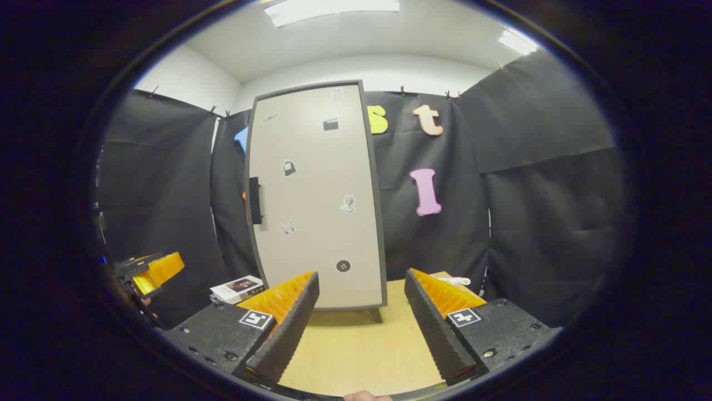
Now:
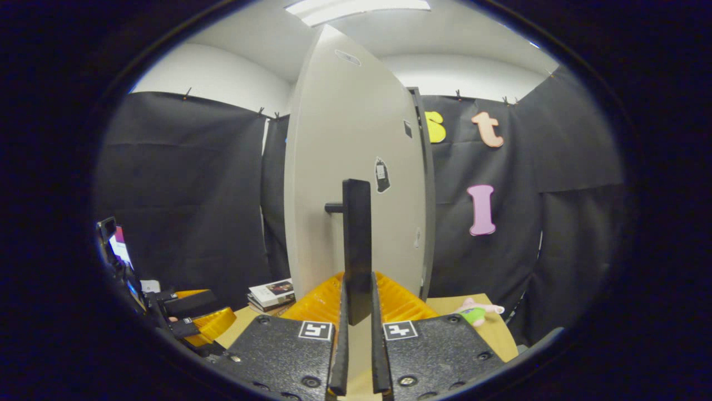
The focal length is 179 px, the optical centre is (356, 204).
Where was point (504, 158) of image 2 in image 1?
[444, 144]
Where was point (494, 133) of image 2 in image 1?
[434, 123]
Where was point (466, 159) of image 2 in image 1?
[408, 147]
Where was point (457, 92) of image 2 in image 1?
[401, 88]
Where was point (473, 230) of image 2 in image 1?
[419, 211]
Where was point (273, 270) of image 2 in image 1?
[230, 269]
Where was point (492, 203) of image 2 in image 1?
[434, 185]
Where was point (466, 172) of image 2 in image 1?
[408, 159]
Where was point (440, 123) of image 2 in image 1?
[383, 116]
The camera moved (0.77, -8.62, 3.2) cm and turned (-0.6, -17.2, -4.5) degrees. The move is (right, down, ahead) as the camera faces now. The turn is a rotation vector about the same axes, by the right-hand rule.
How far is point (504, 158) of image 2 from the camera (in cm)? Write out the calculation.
In image 1: (444, 144)
Lens distortion: too large to triangulate
Depth ≈ 75.4 cm
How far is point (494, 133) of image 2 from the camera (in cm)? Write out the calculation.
In image 1: (434, 123)
Lens distortion: too large to triangulate
Depth ≈ 77.1 cm
